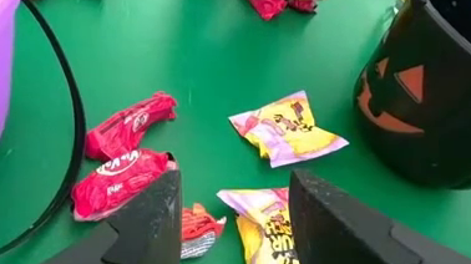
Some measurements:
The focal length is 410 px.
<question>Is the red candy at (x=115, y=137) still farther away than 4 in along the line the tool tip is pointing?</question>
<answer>Yep</answer>
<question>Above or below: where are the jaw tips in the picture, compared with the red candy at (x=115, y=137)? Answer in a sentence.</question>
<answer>The jaw tips appear below the red candy at (x=115, y=137) in the picture.</answer>
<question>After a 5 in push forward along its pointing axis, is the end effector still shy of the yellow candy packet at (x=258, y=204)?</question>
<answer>Yep</answer>
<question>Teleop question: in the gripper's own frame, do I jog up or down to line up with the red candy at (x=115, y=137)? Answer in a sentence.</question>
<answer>To aim directly at the red candy at (x=115, y=137), the end effector must shift, in its own frame, down.</answer>
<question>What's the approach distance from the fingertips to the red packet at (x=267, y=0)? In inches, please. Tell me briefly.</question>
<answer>15.9 in from the fingertips.</answer>
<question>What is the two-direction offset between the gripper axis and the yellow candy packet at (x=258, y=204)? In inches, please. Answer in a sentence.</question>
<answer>Translate 1.2 in to the right and 3.9 in down.</answer>
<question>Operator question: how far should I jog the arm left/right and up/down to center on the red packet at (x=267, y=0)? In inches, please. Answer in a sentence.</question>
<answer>2.7 in to the right and 0.8 in up should do it.</answer>
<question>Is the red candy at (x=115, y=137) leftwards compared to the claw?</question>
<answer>Yep</answer>
